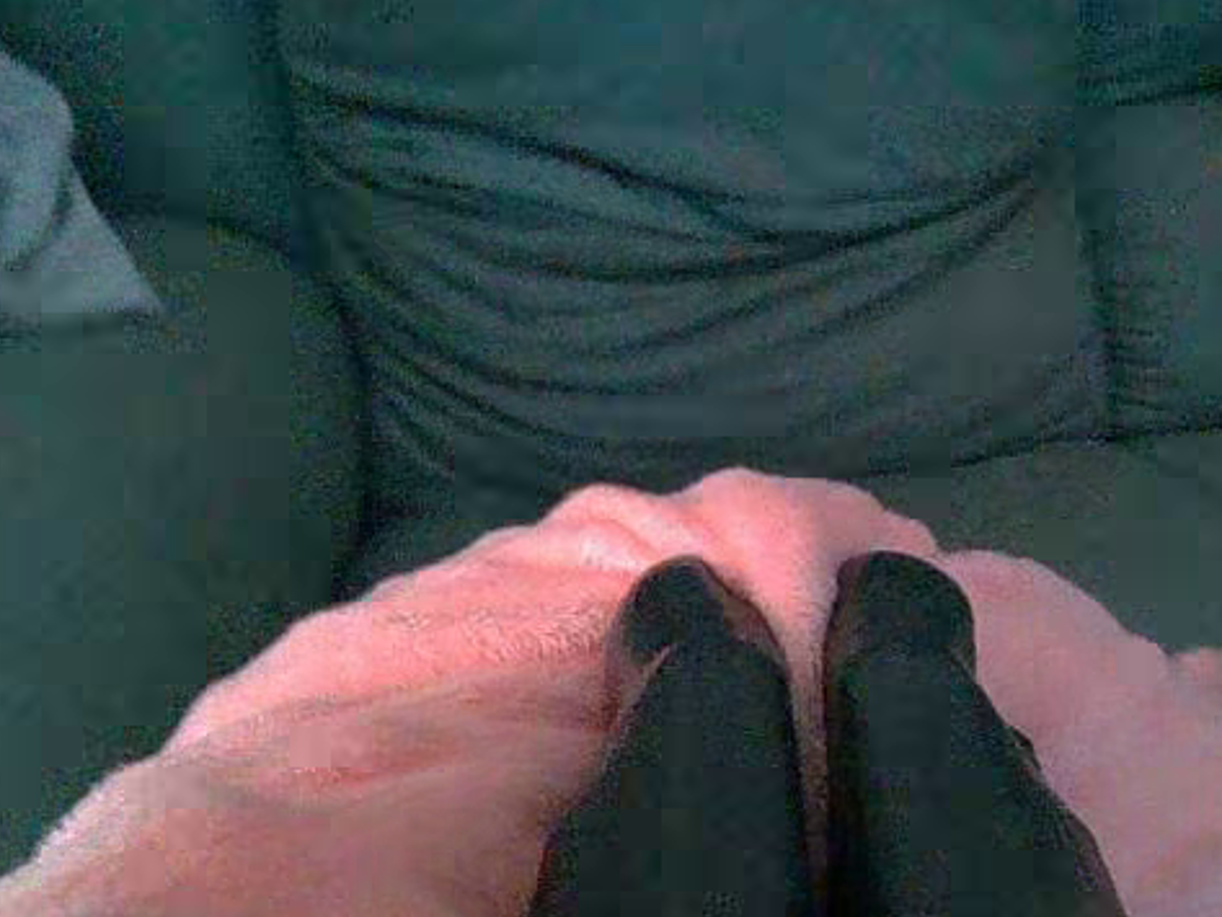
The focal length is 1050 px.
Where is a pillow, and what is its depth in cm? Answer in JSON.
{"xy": [670, 213], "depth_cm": 57.4}
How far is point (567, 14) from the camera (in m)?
0.536
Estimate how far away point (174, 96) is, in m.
0.585
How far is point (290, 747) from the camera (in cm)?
8.0
